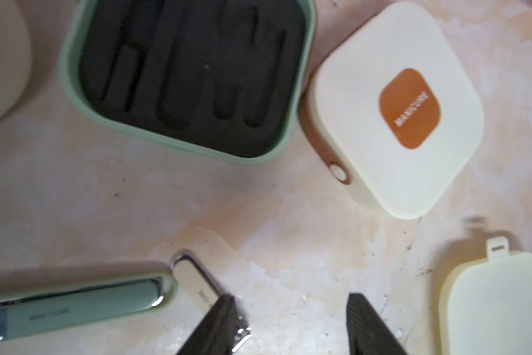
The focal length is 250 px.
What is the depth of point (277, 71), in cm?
13.7
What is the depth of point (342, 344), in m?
0.156
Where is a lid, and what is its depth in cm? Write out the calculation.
Position in the image: (397, 113)
Endpoints: (348, 39), (454, 176)
Span in pixels = sqrt((454 - 348)^2 + (176 - 39)^2) = 173 px
Physical span: about 10.1 cm
Depth = focal length * physical span / span in pixels = 250 * 10.1 / 173 = 14.6 cm
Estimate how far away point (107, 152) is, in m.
0.123
